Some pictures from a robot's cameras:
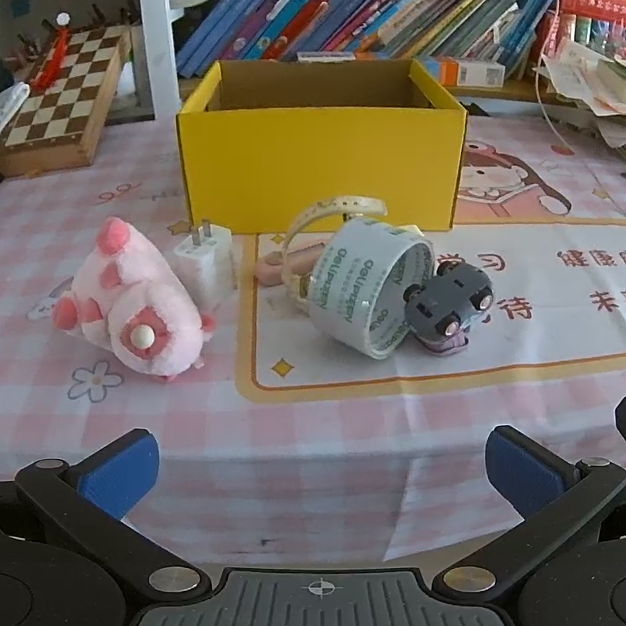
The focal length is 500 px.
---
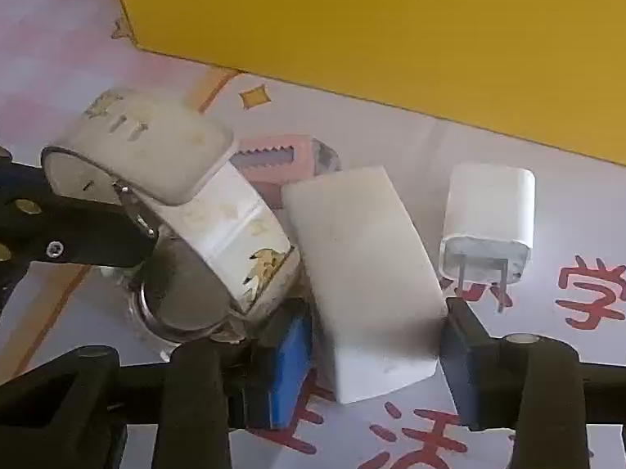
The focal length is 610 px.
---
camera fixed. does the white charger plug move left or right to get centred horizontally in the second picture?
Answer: left
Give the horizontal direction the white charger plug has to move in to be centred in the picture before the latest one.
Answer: right
